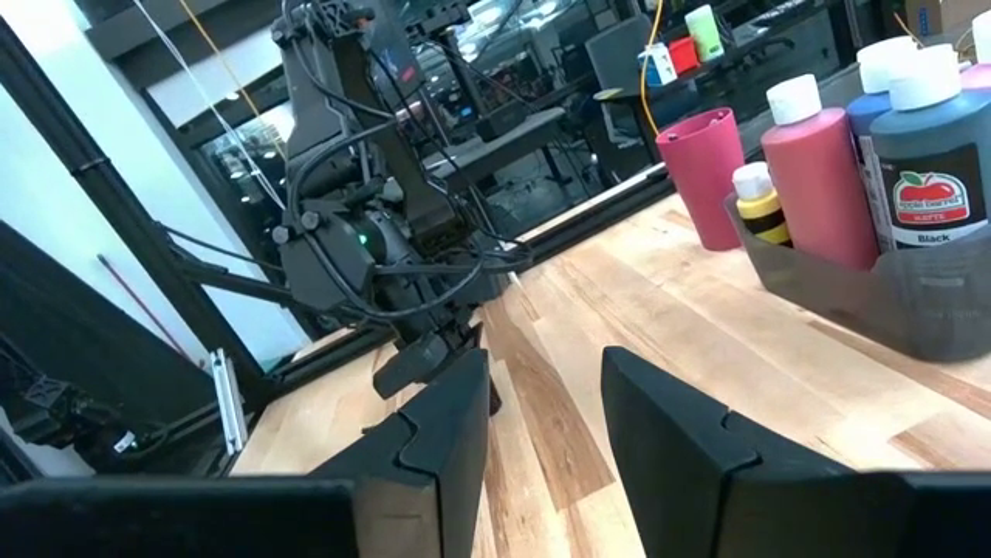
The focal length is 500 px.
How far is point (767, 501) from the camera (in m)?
0.05
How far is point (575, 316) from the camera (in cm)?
55.4
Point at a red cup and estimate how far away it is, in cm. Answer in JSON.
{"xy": [700, 148], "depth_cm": 48.1}
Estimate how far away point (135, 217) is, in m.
0.66
